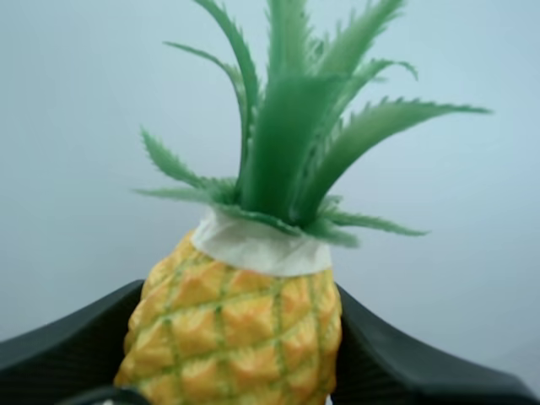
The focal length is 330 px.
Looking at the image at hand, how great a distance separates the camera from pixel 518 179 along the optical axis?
1.061 feet

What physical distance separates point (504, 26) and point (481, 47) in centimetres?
3.2

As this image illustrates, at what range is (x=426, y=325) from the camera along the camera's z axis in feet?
1.03

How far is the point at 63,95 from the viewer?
0.32m

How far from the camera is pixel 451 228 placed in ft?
1.05

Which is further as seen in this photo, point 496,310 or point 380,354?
point 496,310

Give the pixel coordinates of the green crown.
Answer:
(295, 143)

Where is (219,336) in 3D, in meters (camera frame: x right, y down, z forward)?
(-0.012, 0.030, 0.074)

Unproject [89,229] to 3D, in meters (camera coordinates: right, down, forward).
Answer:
(-0.181, 0.024, 0.322)

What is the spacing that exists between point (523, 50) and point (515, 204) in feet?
0.53

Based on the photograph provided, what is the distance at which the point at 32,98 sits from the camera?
320 mm

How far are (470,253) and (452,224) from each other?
1.28 inches

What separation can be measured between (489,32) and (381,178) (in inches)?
7.52

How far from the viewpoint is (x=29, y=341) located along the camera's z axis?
72 mm

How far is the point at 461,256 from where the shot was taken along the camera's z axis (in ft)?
1.04

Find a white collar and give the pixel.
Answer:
(262, 246)

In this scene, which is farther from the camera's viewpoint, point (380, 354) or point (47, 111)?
point (47, 111)

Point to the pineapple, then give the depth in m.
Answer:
(240,333), 0.074 m

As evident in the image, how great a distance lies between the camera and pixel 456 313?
31.4 cm
